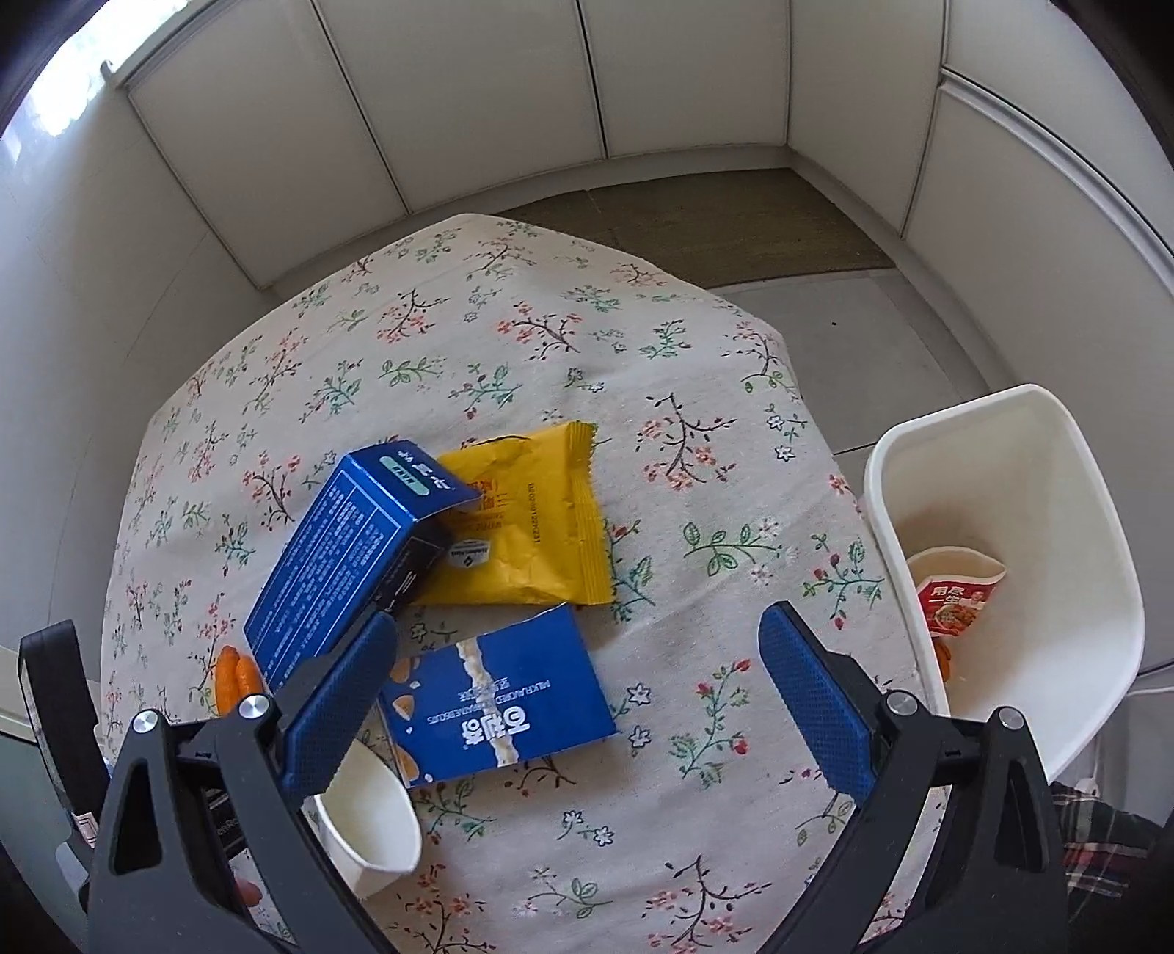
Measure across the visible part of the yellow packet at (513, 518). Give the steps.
Actual size ~ 7.1 cm
Edges: (513, 436), (513, 602)
Size in pixels = 602 - 436 = 166 px
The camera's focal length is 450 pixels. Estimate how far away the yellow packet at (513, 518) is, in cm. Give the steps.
Depth = focal length * actual size / size in pixels = 450 * 7.1 / 166 = 19.2 cm
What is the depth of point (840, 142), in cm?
52.3
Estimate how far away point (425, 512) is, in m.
0.168
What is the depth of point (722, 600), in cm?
17.7
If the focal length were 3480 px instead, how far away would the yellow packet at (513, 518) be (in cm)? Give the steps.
Depth = focal length * actual size / size in pixels = 3480 * 7.1 / 166 = 148.8 cm
